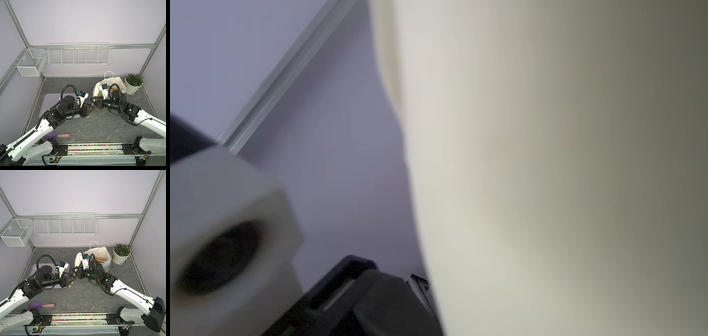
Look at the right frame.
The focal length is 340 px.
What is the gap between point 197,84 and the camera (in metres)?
0.569

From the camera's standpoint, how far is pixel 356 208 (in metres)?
0.667

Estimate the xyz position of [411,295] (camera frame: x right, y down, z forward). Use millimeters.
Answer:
(-9, 45, 137)

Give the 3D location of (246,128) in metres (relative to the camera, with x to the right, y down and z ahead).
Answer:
(-0.263, -0.054, 0.577)

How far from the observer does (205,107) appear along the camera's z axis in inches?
22.76

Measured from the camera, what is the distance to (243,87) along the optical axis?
22.89 inches

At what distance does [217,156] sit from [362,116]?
21.53 inches

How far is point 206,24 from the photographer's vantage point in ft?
1.814

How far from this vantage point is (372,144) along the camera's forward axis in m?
0.646

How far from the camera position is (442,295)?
2.68 inches

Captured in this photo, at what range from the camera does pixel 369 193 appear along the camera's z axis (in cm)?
66.7

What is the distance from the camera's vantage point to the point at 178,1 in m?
0.540

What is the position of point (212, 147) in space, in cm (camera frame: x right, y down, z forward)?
(-4.9, -0.5, 9.5)
